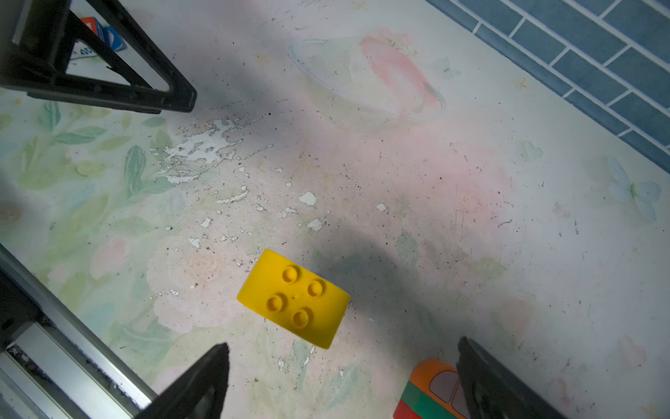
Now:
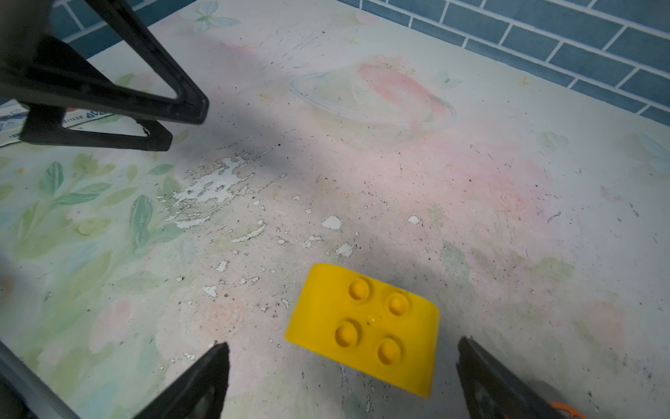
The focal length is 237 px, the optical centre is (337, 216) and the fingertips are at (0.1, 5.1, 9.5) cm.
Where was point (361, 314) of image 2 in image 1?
[289, 291]
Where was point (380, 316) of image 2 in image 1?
[301, 294]
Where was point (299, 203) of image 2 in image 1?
[281, 176]
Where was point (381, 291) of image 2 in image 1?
[305, 277]
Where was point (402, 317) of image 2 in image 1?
[316, 297]
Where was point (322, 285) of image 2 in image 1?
[269, 267]
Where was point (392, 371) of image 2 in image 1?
[301, 330]
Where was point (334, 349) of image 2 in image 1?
[265, 311]
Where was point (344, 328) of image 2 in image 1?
[274, 299]
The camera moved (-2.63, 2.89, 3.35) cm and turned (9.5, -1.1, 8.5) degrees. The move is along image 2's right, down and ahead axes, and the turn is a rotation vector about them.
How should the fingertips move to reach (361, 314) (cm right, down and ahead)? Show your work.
In image 1: (289, 291)
Lens distortion: small
Without the rotation = (289, 291) rotated by (-9.5, 1.1, -8.5) degrees = (306, 343)
Disparity in x = 306 - 361 = -55 px
Pixels from centre = 306 - 337 = -31 px
Depth = (focal length · move right - pixels from centre · move ahead) / disparity = (237 · (-2.63) - (-31) · 3.35) / (-55) = (-623.31 - (-103.85)) / (-55) = -519.46 / (-55) = 9.4 cm
Right of the camera ≈ 1.0 cm
Down from the camera ≈ 3.6 cm
Offset = (right, down, depth) - fingertips = (1.0, 3.6, 9.4) - (0.1, 5.1, 9.5) = (0.9, -1.5, -0.1) cm
Between the fingers? maybe
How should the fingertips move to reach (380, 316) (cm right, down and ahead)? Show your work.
In image 1: (301, 294)
Lens distortion: small
Without the rotation = (301, 294) rotated by (-9.5, 1.1, -8.5) degrees = (319, 345)
Disparity in x = 319 - 380 = -61 px
Pixels from centre = 319 - 337 = -18 px
Depth = (focal length · move right - pixels from centre · move ahead) / disparity = (237 · (-2.63) - (-18) · 3.35) / (-61) = (-623.31 - (-60.3)) / (-61) = -563.01 / (-61) = 9.2 cm
Right of the camera ≈ 1.7 cm
Down from the camera ≈ 3.6 cm
Offset = (right, down, depth) - fingertips = (1.7, 3.6, 9.2) - (0.1, 5.1, 9.5) = (1.6, -1.5, -0.3) cm
Between the fingers? maybe
